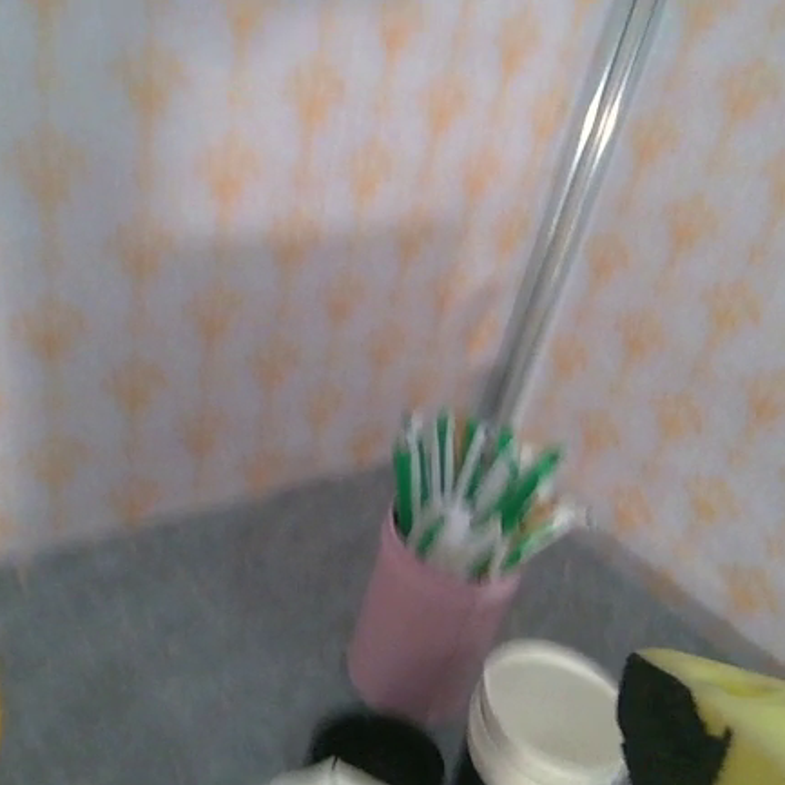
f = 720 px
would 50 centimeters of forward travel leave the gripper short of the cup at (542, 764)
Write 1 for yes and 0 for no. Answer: 0
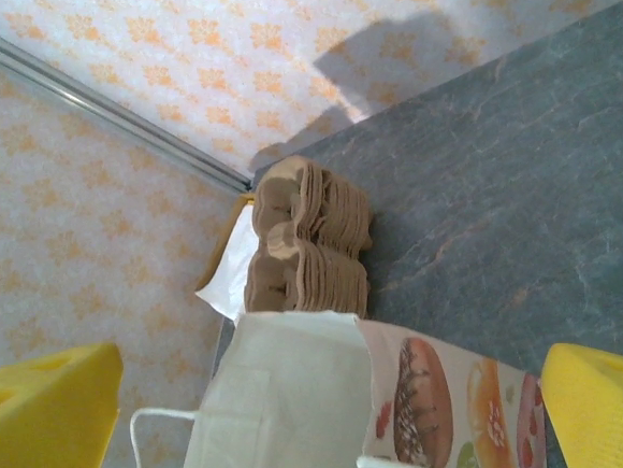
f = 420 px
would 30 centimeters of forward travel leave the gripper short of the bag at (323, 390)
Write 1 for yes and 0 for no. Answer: 0
